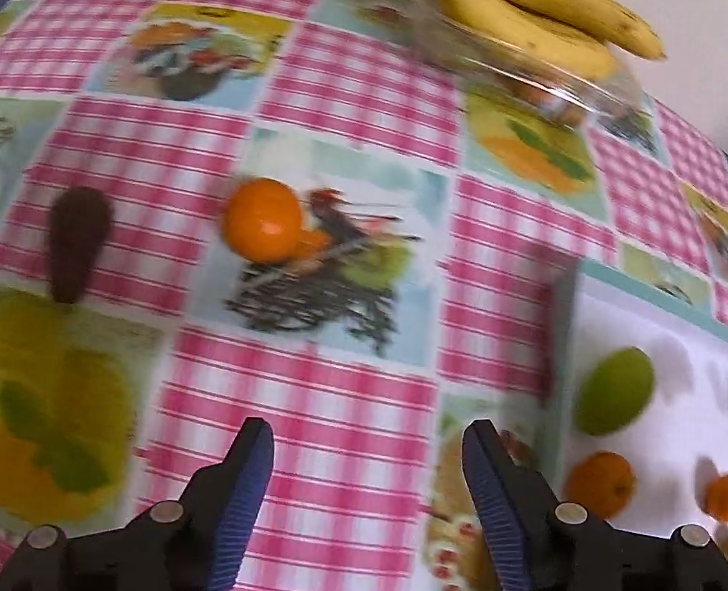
Operator: Is the camera more than 30 cm away from the glossy orange at (263, 220)?
Robot: no
Operator: Is the camera more than 20 cm away from the surface at (148, 470)?
Robot: no
Operator: Is the camera more than 20 cm away from the surface at (556, 130)?
Robot: yes
Operator: Is the camera more than 10 cm away from the surface at (598, 552)?
Robot: no
Operator: Is the camera more than 12 cm away from the surface at (290, 374)?
Robot: yes
Operator: Is the camera more than 8 cm away from the surface at (98, 270)?
Robot: yes
